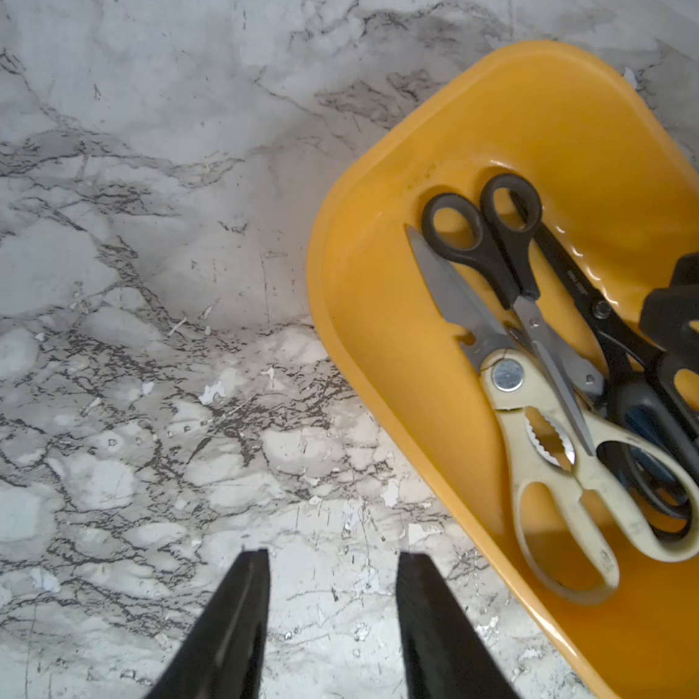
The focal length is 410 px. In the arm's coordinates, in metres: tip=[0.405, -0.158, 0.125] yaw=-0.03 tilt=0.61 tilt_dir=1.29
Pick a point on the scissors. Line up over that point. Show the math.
Scissors: at (524, 381)
Going straight down, the gripper lands at: (294, 476)
Offset right in the picture ≈ 0.107 m
Offset up in the picture ≈ 0.042 m
Picture right, in the arm's axes = (cos(yaw), sin(yaw)) = (cos(-0.03), sin(-0.03)) = (1.000, -0.030)
Picture up, in the arm's axes = (-sin(yaw), cos(yaw)) = (0.030, 1.000)
Move = offset right * picture right + offset up * picture up = 0.107 * (1.000, -0.030) + 0.042 * (0.030, 1.000) = (0.108, 0.039) m
Goal = tip + move = (0.405, -0.158) + (0.108, 0.039) = (0.513, -0.119) m
Length of the move = sqrt(0.108^2 + 0.039^2) = 0.115 m
Lined up to begin with (within 0.02 m)? 0.115 >= 0.02, so no
